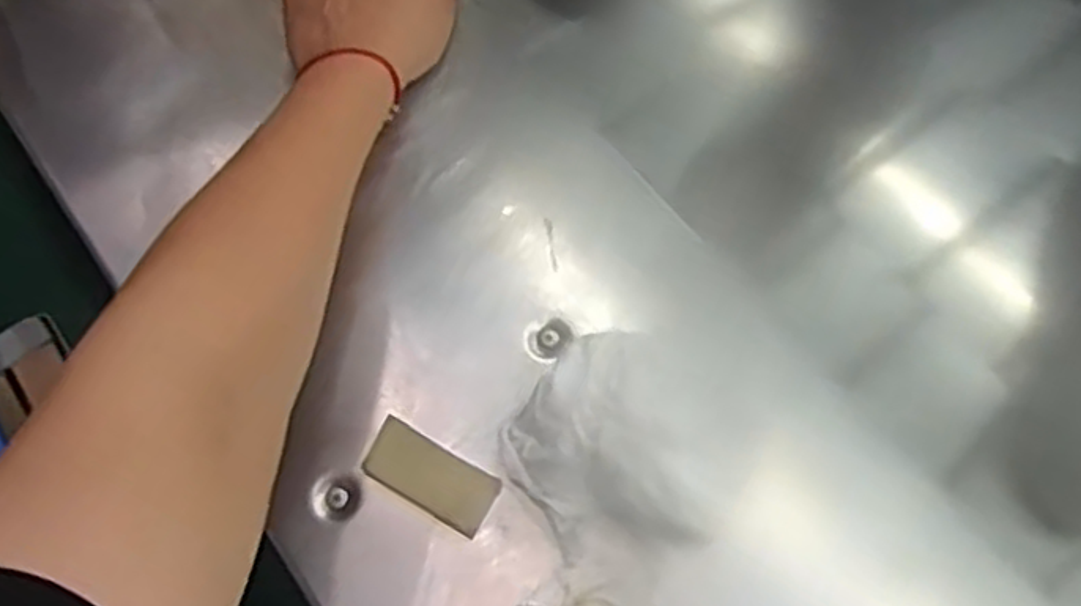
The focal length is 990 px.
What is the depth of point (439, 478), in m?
0.44
